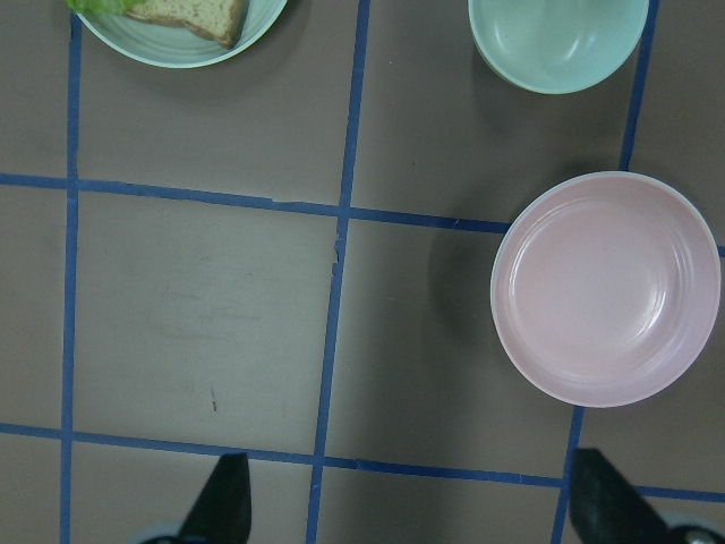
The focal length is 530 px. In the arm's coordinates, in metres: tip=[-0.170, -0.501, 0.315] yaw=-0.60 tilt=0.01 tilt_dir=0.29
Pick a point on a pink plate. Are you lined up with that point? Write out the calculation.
Pink plate: at (605, 280)
Spot straight below the gripper: (379, 299)
Error right in the picture ~ 0.205 m
Error up in the picture ~ 0.014 m
Picture right, in the arm's axes = (cos(yaw), sin(yaw)) = (cos(-0.60), sin(-0.60)) = (0.825, -0.565)
Picture up, in the arm's axes = (-sin(yaw), cos(yaw)) = (0.565, 0.825)
Move = error right * picture right + error up * picture up = 0.205 * (0.825, -0.565) + 0.014 * (0.565, 0.825) = (0.177, -0.104) m
Target = tip + move = (-0.170, -0.501) + (0.177, -0.104) = (0.007, -0.605) m
Length of the move = sqrt(0.177**2 + (-0.104)**2) = 0.205 m
Lined up (within 0.02 m)? 0.205 >= 0.02, so no
